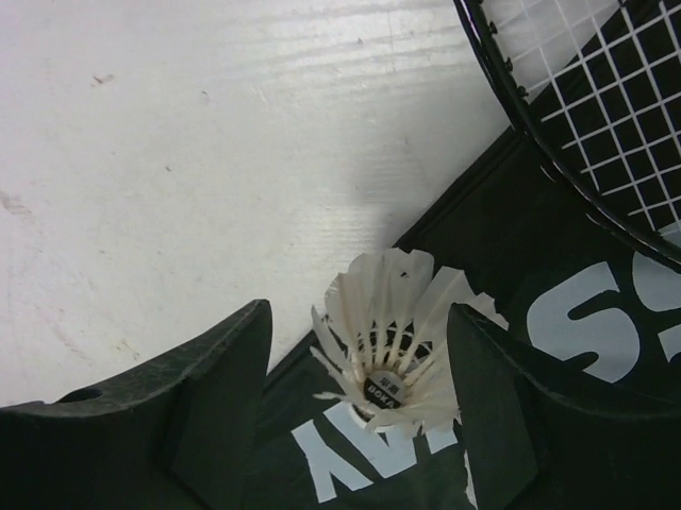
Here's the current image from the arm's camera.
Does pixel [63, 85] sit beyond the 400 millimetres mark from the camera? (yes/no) No.
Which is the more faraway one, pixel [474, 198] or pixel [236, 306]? Pixel [236, 306] is the farther one.
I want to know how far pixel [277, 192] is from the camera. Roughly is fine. It's 186 millimetres away.
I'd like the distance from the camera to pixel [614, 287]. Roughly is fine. I'd say 154 millimetres.
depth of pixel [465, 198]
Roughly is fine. 157 millimetres.
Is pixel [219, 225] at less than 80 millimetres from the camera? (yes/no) No.
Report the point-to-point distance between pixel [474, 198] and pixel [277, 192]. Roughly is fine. Looks like 77 millimetres.
